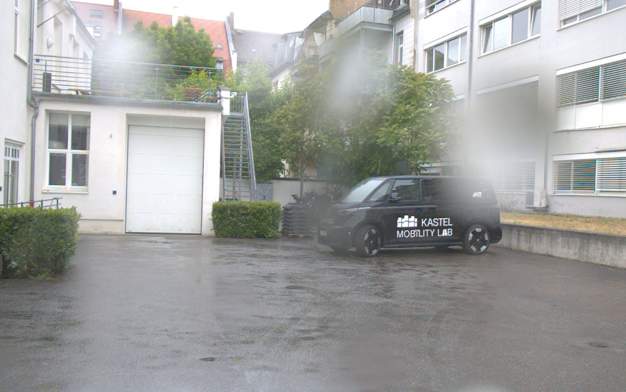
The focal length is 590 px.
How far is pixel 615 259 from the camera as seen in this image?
12845 millimetres

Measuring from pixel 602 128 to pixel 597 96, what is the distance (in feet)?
3.73

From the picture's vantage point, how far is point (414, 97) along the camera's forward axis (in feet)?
86.5

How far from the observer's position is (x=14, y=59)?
16084mm

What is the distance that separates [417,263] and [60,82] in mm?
16755

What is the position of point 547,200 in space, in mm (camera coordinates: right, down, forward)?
(8918, 151, 22479)

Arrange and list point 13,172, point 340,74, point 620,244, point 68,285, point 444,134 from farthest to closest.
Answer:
1. point 340,74
2. point 444,134
3. point 13,172
4. point 620,244
5. point 68,285

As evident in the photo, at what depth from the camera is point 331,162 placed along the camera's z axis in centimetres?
2825

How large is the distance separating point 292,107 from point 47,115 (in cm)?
1106

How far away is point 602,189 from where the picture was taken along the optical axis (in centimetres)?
2034

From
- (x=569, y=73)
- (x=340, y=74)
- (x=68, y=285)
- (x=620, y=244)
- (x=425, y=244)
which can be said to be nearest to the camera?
(x=68, y=285)

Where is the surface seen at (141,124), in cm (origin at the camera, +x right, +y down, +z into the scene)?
(-561, -221, 1929)

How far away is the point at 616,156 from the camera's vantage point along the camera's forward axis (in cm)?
1977

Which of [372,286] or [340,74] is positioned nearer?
[372,286]

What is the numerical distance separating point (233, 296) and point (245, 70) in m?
25.0

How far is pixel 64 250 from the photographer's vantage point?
9.27 metres

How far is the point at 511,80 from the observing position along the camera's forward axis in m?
25.1

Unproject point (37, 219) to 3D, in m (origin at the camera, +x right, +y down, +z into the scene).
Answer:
(-4.12, 0.34, 8.84)

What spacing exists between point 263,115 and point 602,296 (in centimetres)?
2363

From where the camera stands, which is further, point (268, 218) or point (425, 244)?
point (268, 218)

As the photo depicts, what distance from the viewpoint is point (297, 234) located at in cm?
1836

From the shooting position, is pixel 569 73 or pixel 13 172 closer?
pixel 13 172

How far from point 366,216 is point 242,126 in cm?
1762
